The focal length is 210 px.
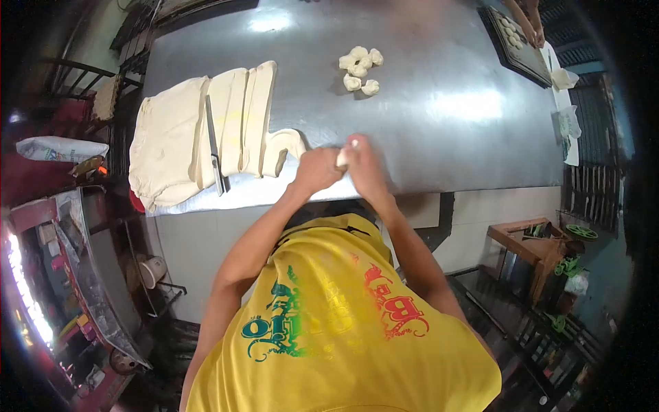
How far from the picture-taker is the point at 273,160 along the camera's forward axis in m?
0.519

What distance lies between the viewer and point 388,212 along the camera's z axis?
0.387 meters

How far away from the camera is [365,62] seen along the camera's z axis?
0.472 meters

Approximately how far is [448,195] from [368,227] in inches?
49.52

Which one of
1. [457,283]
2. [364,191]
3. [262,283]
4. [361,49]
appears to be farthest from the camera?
[457,283]

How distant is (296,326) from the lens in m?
0.200

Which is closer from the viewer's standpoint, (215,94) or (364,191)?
(364,191)

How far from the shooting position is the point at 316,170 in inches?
15.83

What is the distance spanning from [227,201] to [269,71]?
39.4 cm

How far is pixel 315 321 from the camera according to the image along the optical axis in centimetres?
20.5

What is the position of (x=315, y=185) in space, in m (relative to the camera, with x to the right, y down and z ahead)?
(-0.007, -0.042, 0.398)

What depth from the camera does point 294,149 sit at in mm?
511

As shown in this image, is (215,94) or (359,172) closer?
(359,172)

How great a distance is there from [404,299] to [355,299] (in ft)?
0.194

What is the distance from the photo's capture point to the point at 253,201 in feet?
1.907

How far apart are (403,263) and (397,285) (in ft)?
0.507

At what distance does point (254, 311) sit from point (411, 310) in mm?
188

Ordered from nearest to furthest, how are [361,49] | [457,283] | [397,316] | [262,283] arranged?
1. [397,316]
2. [262,283]
3. [361,49]
4. [457,283]

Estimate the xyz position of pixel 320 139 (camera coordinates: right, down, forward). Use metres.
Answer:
(0.005, -0.184, 0.546)

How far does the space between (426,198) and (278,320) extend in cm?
147.8

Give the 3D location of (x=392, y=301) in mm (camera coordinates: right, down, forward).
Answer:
(85, 107, 215)

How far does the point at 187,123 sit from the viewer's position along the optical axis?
1.605ft

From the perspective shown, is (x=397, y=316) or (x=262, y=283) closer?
(x=397, y=316)
